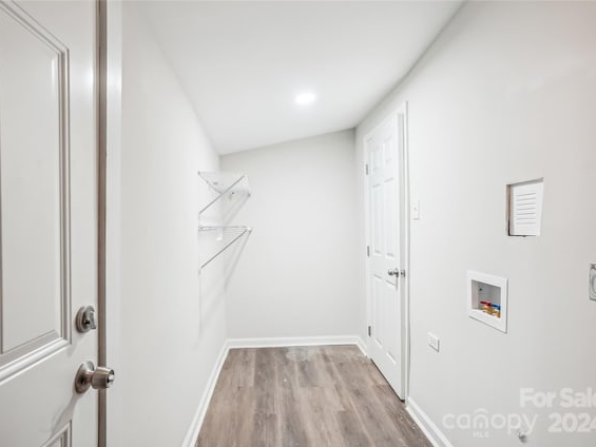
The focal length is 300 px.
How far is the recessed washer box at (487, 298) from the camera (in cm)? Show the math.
Endpoints: (468, 271), (506, 332)
Real size: about 33.1 cm
Size in the image = sqrt((506 - 468)^2 + (332 - 271)^2) = 72 px
Distance = focal length * real size / size in the image = 300 * 33.1 / 72 = 137.9 cm
